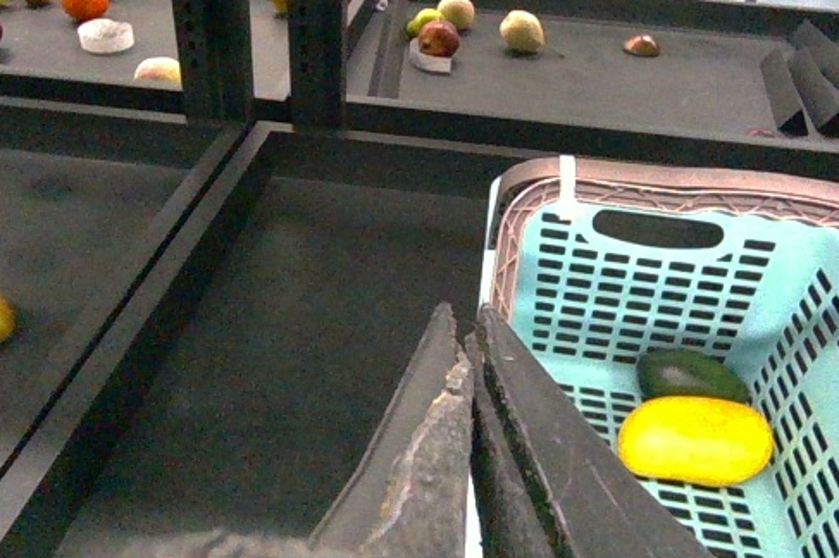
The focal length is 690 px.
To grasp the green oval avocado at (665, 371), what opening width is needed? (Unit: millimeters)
37 mm
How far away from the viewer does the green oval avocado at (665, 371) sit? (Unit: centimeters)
57.0 cm
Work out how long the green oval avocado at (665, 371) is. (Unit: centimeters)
8.0 cm
